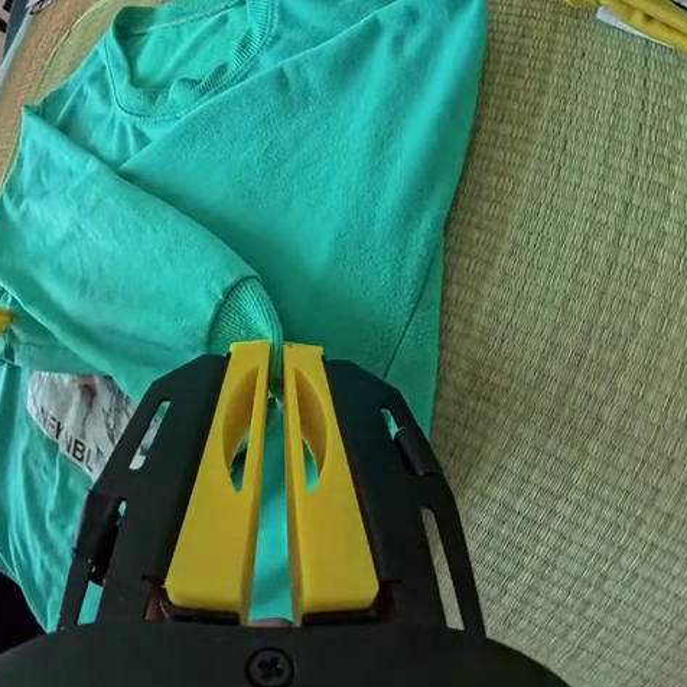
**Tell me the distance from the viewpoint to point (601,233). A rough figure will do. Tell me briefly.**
Roughly 160 millimeters from the viewpoint.

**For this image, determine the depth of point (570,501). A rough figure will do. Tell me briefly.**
Depth: 157 millimeters.

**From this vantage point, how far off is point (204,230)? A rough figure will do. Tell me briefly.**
Somewhere near 225 millimeters.

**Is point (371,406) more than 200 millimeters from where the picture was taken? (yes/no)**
No.

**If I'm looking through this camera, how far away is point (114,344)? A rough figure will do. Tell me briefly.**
253 millimeters from the camera.

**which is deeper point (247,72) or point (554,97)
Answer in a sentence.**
Point (247,72) is farther.

